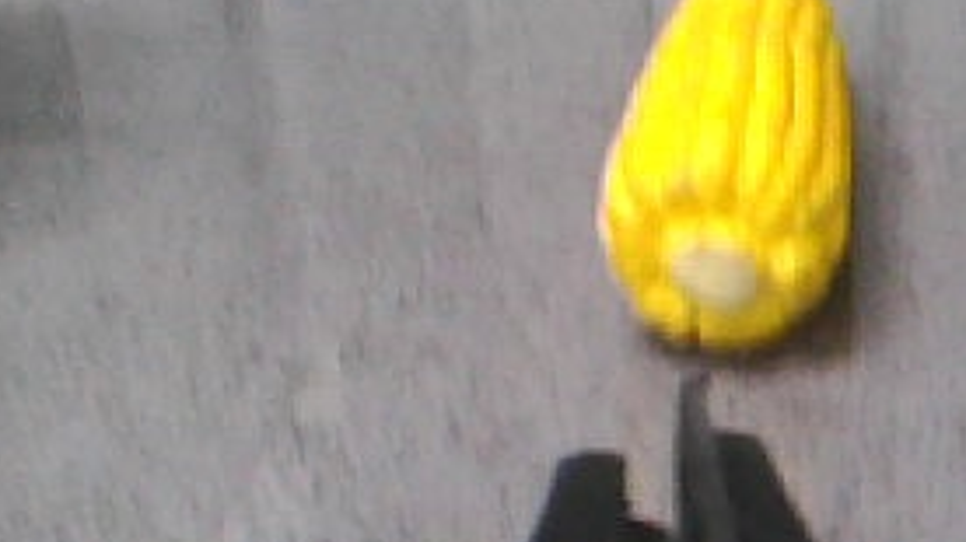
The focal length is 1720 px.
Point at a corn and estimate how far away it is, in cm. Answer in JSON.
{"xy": [726, 208], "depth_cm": 33.6}
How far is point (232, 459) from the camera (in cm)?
32.9
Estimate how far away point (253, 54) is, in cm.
54.0
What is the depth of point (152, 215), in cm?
43.2
